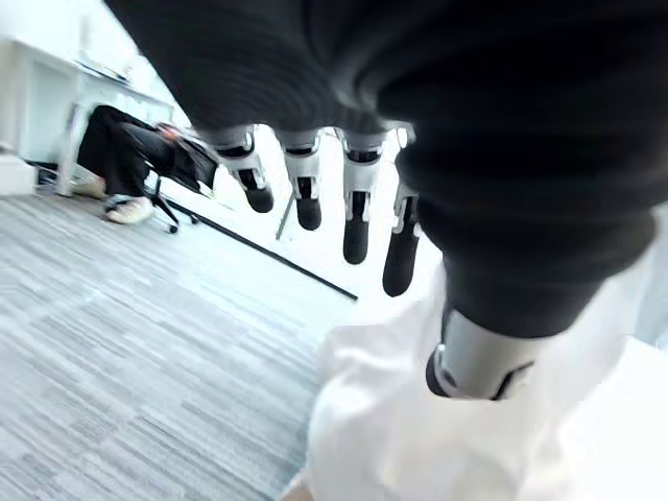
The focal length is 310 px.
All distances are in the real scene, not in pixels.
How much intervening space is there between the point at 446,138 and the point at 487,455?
9.73 inches

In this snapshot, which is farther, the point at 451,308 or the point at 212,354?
the point at 212,354

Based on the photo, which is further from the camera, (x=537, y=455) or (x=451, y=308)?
(x=537, y=455)

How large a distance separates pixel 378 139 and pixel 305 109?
0.04 metres

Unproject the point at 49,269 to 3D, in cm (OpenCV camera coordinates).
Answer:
(-104.9, 2.3, 112.6)

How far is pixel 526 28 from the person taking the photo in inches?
1.48

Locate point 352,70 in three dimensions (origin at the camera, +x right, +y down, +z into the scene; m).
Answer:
(0.002, -0.035, 0.058)

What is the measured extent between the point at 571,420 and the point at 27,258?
5.238 ft

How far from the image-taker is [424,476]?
245 millimetres

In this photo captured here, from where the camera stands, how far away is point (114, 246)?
56.41 inches

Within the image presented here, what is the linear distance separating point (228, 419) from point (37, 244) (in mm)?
1068

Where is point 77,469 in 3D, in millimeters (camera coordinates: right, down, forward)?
(-540, 419, 638)

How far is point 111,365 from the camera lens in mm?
883

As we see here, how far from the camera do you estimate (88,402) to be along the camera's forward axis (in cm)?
76.7

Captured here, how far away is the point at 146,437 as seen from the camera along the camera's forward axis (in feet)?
2.45

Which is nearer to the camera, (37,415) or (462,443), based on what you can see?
(462,443)

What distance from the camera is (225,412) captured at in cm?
89.3

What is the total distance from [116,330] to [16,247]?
57.9 cm

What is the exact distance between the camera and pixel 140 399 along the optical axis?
2.719 ft

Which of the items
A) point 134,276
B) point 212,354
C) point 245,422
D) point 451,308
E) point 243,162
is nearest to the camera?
point 451,308

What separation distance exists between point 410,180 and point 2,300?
1346 millimetres

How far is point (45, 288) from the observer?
40.90 inches

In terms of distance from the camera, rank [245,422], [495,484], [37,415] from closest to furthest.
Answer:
1. [495,484]
2. [37,415]
3. [245,422]
